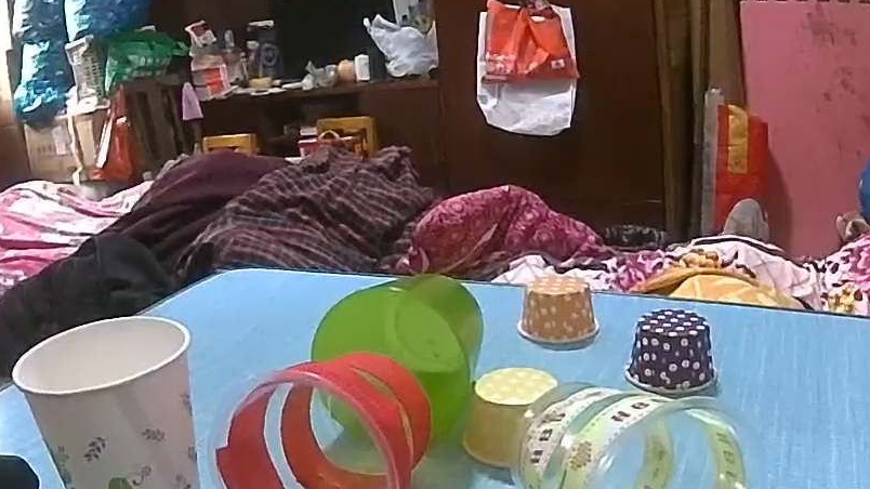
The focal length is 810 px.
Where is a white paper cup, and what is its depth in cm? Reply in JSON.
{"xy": [107, 390], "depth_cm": 25.1}
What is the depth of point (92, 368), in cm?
29.4
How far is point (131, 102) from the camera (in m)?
2.842
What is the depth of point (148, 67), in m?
2.880
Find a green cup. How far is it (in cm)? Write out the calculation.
Position in the image: (419, 321)
Edge pixels: (349, 295), (472, 380)
Size in the image = √((472 - 349)² + (380 - 295)²) = 150 px
Real size ≈ 6.0 cm
Distance from the camera = focal length · real size / size in the image = 810 · 6.0 / 150 = 32.4 cm
